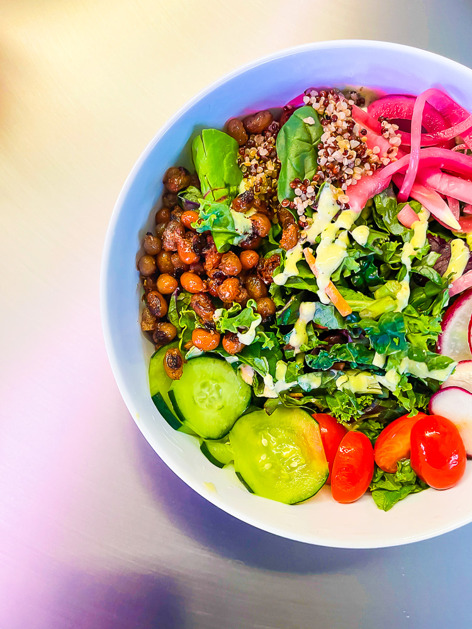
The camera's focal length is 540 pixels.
width across the sliced cucumber round located at [279, 455] - 4.5 cm
true width of the lettuce leaf located at [394, 485] - 2.1 cm
the cherry tomato half located at [437, 451] width estimate - 2.2 cm
true length of the cherry tomato half located at [437, 451] - 3.1 cm
the lettuce leaf located at [394, 485] / the cherry tomato half located at [437, 451] distance - 2.4 cm
